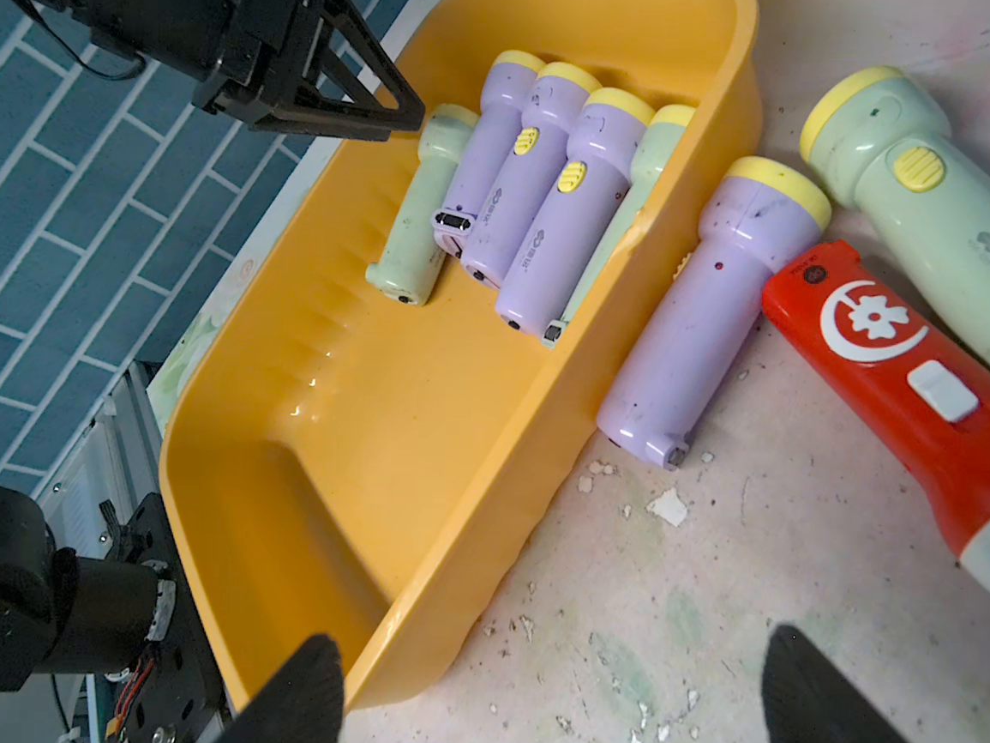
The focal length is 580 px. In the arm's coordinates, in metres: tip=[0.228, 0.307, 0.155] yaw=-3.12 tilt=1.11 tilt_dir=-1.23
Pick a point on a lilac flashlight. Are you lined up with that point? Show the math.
Lilac flashlight: at (701, 315)
Where the gripper would land if lowered vertically: (765, 686)
Offset right in the picture ≈ 0.008 m (measured in the arm's xy plane; from this camera angle, the point appears left of the landing spot)
Offset up in the picture ≈ 0.117 m
Picture right, in the arm's axes = (cos(yaw), sin(yaw)) = (cos(-3.12), sin(-3.12)) = (-1.000, -0.022)
Picture up, in the arm's axes = (-sin(yaw), cos(yaw)) = (0.022, -1.000)
Move = offset right * picture right + offset up * picture up = 0.008 * (-1.000, -0.022) + 0.117 * (0.022, -1.000) = (-0.005, -0.117) m
New position = tip + move = (0.228, 0.307) + (-0.005, -0.117) = (0.223, 0.190) m
Length of the move = sqrt((-0.005)^2 + (-0.117)^2) = 0.117 m
Lined up (within 0.02 m)? 0.117 >= 0.02, so no
